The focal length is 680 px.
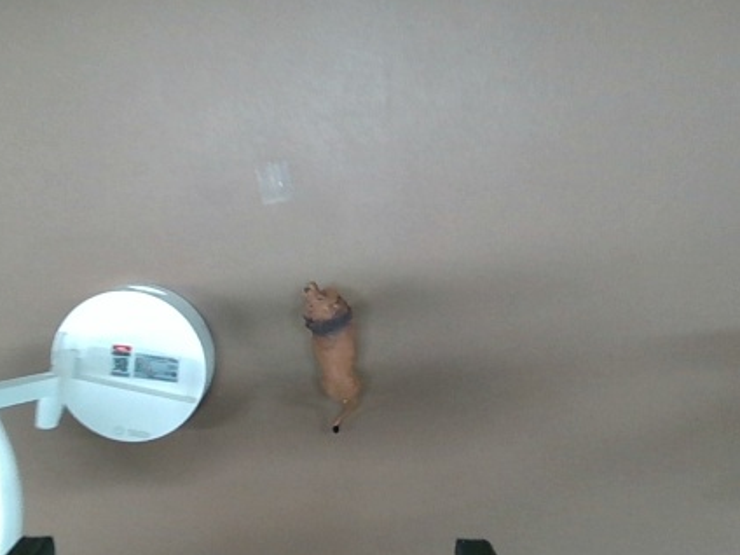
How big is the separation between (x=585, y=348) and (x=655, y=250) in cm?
8.9

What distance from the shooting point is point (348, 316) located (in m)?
0.46

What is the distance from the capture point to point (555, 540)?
1.825 feet

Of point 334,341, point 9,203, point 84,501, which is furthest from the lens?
point 84,501

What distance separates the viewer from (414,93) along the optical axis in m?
0.50

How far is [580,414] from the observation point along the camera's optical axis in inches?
21.38

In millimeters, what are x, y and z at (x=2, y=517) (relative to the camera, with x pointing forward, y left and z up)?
(266, 155, -101)

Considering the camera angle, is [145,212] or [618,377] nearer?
[145,212]

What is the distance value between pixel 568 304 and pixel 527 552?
0.21m

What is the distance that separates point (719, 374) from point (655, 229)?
125mm

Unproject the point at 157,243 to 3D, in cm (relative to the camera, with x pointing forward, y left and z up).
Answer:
(51.0, 16.4, 2.6)

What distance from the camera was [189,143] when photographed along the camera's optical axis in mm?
501

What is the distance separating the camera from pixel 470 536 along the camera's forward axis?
1.814ft

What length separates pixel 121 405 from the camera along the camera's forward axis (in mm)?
496

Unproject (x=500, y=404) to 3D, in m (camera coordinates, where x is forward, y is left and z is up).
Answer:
(0.539, -0.100, -0.099)

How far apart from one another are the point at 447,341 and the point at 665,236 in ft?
0.58

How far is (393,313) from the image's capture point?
1.725ft

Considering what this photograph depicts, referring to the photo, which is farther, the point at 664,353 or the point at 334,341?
the point at 664,353

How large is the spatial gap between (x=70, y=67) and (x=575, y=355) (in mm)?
441

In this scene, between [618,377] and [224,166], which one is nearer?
[224,166]

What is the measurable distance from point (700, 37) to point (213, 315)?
407 millimetres

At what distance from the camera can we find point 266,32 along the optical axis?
493 mm

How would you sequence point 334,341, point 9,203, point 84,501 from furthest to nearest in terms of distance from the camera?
point 84,501, point 9,203, point 334,341
